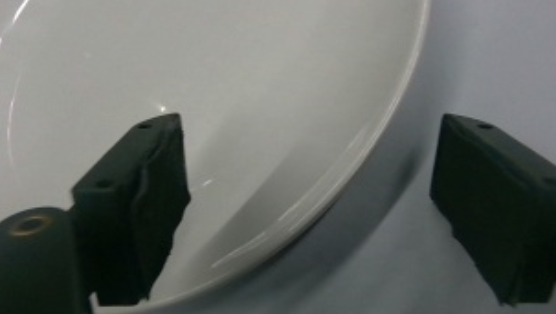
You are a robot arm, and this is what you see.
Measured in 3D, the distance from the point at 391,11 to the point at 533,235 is 0.09 m.
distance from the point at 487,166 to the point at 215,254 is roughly 0.08 m
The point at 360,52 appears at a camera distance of 0.13 m.
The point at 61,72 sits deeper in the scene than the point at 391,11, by 0.05 m.
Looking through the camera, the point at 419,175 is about 0.11 m away.
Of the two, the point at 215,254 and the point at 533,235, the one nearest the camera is the point at 533,235.
